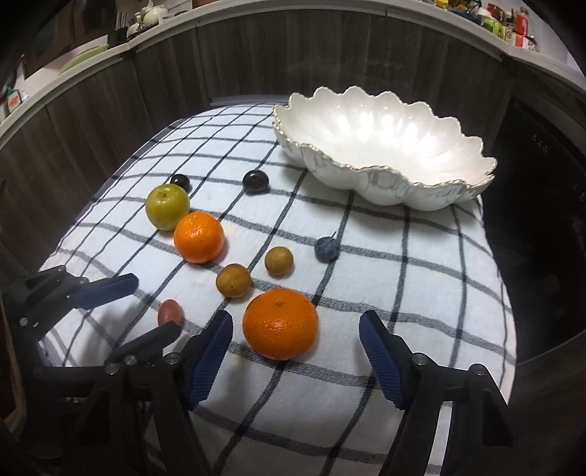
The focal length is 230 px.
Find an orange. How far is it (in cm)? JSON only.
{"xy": [280, 322], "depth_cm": 12.0}
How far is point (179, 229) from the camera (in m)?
0.171
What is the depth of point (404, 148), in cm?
29.7
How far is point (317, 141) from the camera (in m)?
0.289
